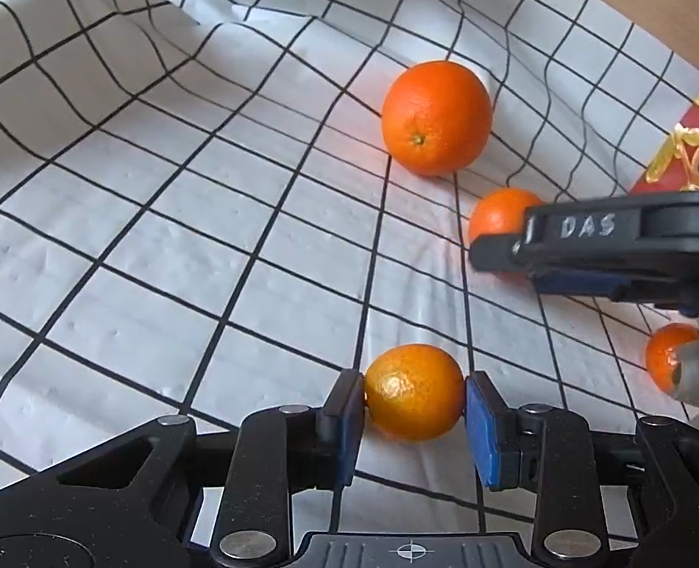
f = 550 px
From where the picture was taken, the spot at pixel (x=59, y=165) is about 20 cm away.
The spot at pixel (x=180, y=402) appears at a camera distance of 15 cm.
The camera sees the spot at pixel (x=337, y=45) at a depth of 34 cm.
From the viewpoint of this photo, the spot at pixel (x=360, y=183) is 30 cm away.
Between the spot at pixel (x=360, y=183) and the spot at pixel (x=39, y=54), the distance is 18 cm.
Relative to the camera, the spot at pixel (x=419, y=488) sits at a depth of 16 cm.
